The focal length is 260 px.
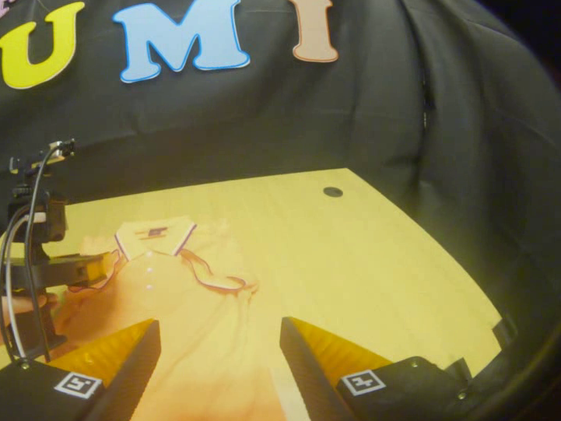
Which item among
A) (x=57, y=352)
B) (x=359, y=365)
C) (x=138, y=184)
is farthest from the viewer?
(x=138, y=184)

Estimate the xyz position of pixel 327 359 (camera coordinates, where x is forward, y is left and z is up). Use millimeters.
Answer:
(97, -27, -78)

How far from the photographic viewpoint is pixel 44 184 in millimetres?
487

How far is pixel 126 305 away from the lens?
29.7 cm

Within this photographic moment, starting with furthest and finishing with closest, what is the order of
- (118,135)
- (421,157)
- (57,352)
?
1. (421,157)
2. (118,135)
3. (57,352)

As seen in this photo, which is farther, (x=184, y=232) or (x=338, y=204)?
(x=338, y=204)

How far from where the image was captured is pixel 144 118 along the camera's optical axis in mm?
531

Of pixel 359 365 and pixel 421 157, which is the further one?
pixel 421 157

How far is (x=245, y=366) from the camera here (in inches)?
9.92

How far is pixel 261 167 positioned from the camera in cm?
71.0

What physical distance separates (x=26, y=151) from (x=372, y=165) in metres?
1.083

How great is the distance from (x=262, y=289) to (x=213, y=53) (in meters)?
0.622

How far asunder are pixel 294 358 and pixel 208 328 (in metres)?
0.225

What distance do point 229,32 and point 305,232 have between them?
0.591m

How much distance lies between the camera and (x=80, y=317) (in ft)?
0.830

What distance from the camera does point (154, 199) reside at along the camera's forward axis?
0.576m

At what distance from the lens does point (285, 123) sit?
0.662 m

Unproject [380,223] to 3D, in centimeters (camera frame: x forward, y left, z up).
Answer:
(54.0, -23.4, -3.2)

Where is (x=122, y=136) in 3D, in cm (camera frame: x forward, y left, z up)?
(53.2, 40.3, 23.1)

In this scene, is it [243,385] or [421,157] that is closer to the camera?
[243,385]

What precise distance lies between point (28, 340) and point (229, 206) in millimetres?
497

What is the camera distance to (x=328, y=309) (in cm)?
34.4

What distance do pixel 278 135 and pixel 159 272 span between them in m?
0.513
